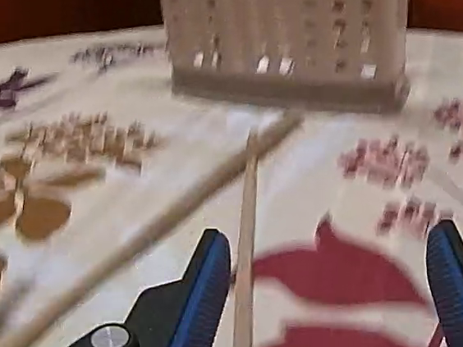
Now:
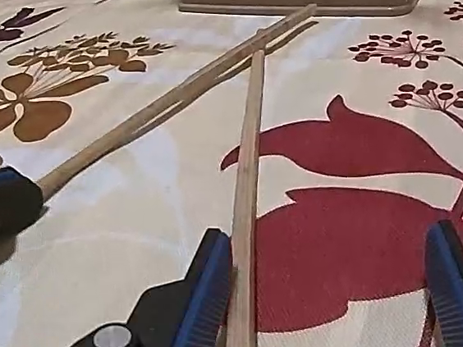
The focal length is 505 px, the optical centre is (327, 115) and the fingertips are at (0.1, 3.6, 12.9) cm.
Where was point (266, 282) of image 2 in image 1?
out of view
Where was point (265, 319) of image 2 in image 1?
out of view
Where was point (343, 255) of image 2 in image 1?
out of view
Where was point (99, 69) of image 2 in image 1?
[96, 160]
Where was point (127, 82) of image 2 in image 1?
[124, 181]
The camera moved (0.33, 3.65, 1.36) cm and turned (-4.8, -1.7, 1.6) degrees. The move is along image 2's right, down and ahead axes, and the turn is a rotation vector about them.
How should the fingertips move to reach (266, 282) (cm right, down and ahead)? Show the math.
Same point in image 1: out of view, so can't triangulate
Estimated depth ≈ 13.4 cm
Right of the camera ≈ -1.7 cm
Down from the camera ≈ 4.6 cm
From the fingertips = (right, down, depth) - fingertips = (-1.7, 4.6, 13.4) - (0.1, 3.6, 12.9) = (-1.8, 1.0, 0.5) cm
Between the fingers? maybe
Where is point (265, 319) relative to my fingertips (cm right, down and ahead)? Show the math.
Same point in image 1: out of view, so can't triangulate
Estimated depth ≈ 12.3 cm
Right of the camera ≈ -1.6 cm
Down from the camera ≈ 5.3 cm
From the fingertips = (right, down, depth) - fingertips = (-1.6, 5.3, 12.3) - (0.1, 3.6, 12.9) = (-1.7, 1.7, -0.6) cm
Between the fingers? maybe
